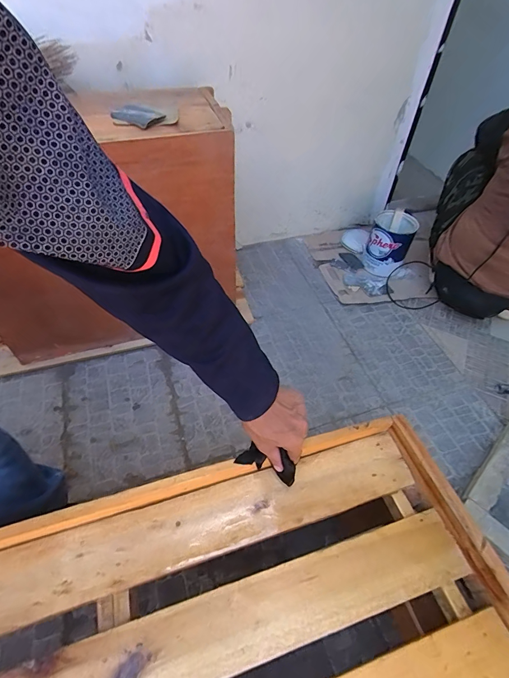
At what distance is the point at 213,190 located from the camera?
81.8cm

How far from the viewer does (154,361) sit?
1111mm

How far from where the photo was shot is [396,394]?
1.045 metres

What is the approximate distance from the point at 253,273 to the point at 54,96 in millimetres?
1218

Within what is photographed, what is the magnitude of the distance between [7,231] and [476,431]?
3.723ft

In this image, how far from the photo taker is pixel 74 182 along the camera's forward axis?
21.0cm

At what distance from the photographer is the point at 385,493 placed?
20.53 inches

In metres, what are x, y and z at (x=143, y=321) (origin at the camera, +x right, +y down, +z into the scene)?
(-0.106, -0.016, 0.335)

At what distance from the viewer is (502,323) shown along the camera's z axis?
122.8 cm

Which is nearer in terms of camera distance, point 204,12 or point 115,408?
point 115,408

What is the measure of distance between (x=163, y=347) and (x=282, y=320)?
0.878 metres

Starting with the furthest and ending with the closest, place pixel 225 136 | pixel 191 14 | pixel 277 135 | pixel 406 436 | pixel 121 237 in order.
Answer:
pixel 277 135 > pixel 191 14 > pixel 225 136 > pixel 406 436 > pixel 121 237

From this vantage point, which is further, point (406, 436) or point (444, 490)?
point (406, 436)

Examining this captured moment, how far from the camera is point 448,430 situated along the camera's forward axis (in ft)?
3.251

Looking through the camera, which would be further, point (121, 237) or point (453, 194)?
point (453, 194)

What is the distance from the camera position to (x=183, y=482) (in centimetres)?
49.2

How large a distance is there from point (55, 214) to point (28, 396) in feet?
3.289

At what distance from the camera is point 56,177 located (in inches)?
8.11

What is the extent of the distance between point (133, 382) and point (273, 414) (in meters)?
0.729

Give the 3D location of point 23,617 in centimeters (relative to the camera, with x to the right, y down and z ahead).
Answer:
(-27.3, 32.9, 41.5)

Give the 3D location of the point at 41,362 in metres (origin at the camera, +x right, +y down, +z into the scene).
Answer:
(-0.663, 0.072, 1.091)

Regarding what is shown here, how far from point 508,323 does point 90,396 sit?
1.398 m

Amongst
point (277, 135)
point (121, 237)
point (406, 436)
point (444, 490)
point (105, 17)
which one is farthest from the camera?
point (277, 135)
